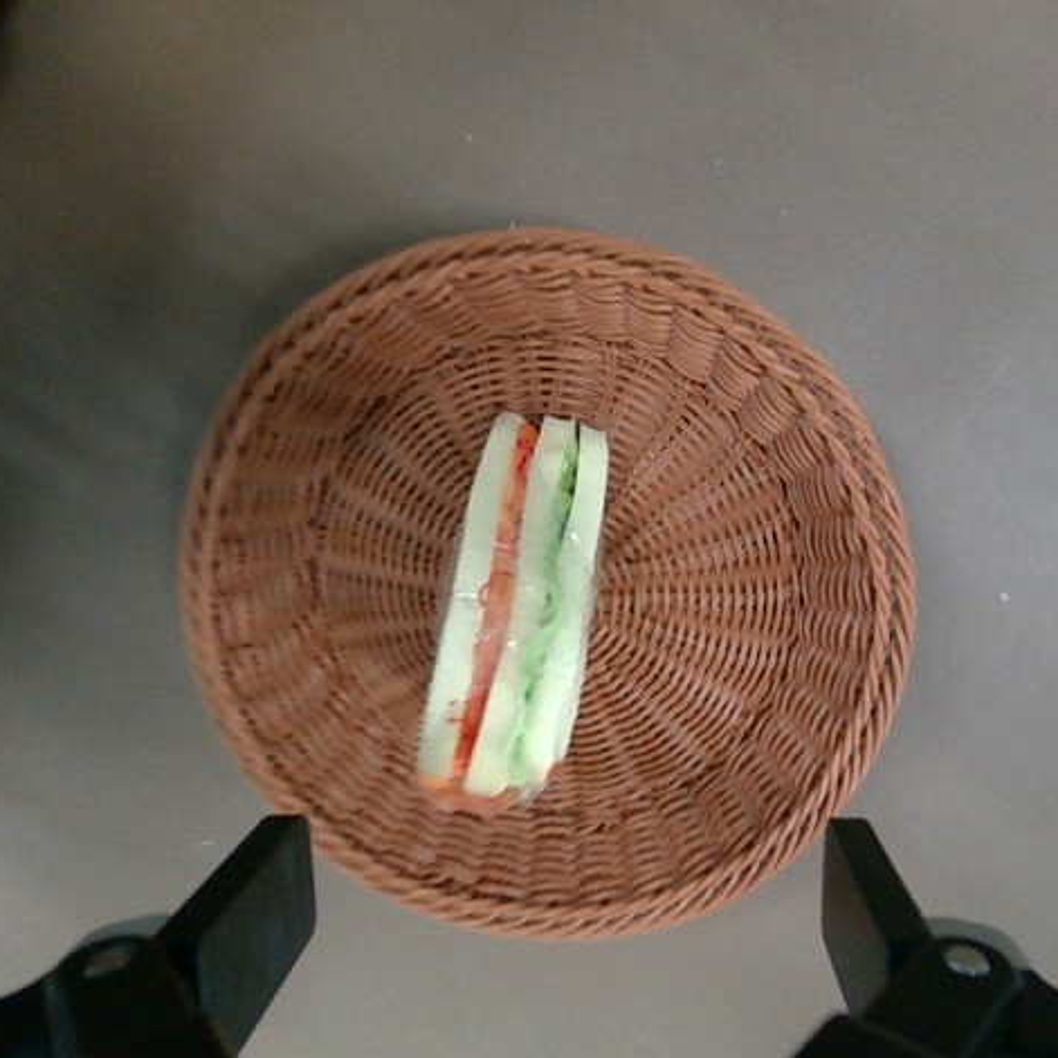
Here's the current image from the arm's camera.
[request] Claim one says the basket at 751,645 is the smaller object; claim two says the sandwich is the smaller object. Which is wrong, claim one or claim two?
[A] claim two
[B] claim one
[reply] B
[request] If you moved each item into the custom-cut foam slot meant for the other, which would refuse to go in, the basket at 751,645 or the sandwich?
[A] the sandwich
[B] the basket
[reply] B
